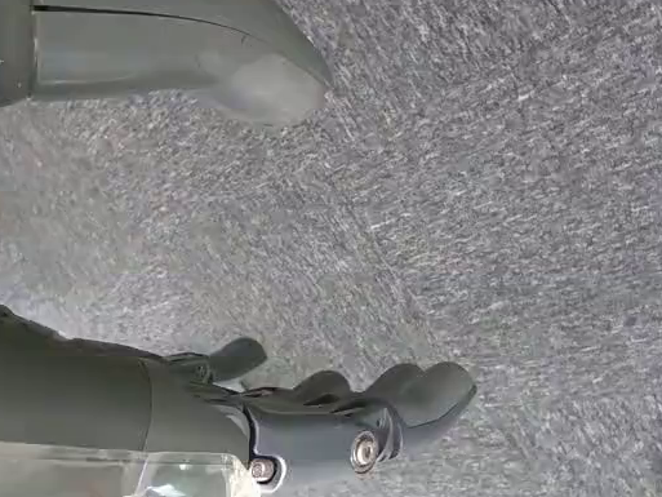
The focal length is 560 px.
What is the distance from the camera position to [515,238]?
0.789 m

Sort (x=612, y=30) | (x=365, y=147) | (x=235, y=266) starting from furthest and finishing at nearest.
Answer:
(x=235, y=266)
(x=365, y=147)
(x=612, y=30)

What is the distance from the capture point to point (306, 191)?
94.3cm

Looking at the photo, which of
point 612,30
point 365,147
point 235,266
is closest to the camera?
point 612,30

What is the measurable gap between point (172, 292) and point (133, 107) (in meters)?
0.460

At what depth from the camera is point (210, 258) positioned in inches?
45.93

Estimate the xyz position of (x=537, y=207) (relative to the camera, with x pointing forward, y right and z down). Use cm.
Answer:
(74.7, 27.5, -5.5)

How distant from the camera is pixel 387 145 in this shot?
81.4cm

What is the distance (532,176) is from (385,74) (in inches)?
9.39

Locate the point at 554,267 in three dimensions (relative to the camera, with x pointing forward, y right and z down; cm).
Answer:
(78.2, 31.1, 2.7)

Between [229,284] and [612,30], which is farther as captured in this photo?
[229,284]

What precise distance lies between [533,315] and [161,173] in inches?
28.63

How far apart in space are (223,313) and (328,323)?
0.275 m

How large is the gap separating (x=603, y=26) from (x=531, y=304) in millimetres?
402

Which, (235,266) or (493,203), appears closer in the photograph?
(493,203)

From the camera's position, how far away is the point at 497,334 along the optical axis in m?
0.903

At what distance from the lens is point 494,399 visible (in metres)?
0.983

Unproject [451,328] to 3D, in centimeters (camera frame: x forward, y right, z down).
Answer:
(94.4, 20.1, 13.4)

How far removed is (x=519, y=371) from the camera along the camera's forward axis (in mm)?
918

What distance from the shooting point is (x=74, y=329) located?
1.690 m

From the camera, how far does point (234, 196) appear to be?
1.030 meters

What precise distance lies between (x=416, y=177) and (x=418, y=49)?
7.30 inches

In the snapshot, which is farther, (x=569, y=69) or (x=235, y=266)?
(x=235, y=266)
